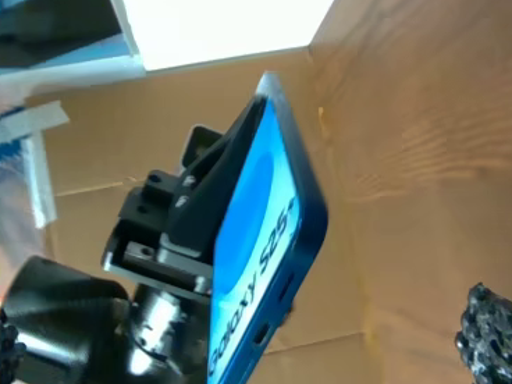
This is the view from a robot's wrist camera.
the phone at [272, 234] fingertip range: 40 millimetres.
